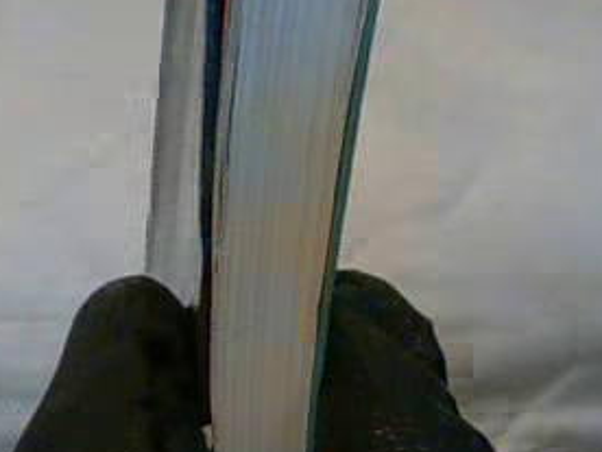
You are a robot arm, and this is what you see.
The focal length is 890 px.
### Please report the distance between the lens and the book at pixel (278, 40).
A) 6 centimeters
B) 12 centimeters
A

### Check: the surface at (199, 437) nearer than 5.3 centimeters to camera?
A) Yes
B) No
B

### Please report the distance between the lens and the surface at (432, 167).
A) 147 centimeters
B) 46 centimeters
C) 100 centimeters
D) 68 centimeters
B

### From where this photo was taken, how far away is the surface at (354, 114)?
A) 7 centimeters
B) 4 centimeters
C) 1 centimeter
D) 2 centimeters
A

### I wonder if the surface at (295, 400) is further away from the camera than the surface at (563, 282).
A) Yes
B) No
B

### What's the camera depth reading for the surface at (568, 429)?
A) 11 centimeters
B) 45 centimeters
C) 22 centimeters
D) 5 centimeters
B

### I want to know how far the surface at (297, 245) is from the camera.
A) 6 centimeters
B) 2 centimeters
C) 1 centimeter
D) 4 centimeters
A

